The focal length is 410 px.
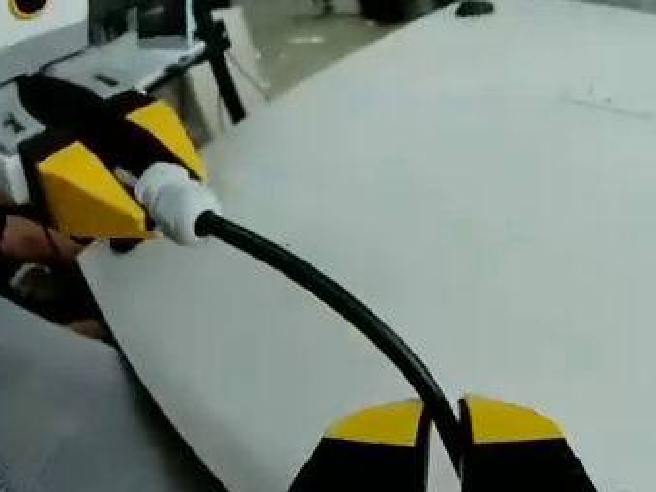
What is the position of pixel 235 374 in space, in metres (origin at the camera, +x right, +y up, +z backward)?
(-0.079, -0.104, -0.317)

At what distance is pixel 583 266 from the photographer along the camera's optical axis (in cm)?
28.2

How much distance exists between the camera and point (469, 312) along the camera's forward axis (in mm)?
291

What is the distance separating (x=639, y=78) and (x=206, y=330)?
26.61 inches

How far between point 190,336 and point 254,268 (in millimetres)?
92

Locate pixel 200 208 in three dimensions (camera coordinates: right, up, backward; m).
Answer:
(-0.042, 0.011, -0.127)

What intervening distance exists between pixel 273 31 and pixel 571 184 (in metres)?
4.32

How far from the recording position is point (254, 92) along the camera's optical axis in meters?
2.04

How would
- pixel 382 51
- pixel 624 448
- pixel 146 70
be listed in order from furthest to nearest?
1. pixel 382 51
2. pixel 146 70
3. pixel 624 448

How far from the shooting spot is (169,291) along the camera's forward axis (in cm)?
40.9

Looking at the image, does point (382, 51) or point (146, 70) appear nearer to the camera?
point (146, 70)

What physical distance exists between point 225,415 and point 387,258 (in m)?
0.19

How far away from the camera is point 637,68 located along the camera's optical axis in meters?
0.47

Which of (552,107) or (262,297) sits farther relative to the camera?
(552,107)

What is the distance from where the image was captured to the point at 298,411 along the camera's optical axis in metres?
0.28

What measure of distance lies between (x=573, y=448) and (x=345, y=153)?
40.4 cm

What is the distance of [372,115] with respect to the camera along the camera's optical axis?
21.71 inches

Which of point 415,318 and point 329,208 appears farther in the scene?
point 329,208

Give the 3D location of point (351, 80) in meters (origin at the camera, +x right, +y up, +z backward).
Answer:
(0.032, 0.283, -0.666)

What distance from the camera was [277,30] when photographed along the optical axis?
3.98m

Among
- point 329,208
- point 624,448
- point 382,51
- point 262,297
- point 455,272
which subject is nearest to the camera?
point 624,448

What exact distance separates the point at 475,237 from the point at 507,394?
14.9 centimetres

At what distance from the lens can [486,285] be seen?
30.3cm
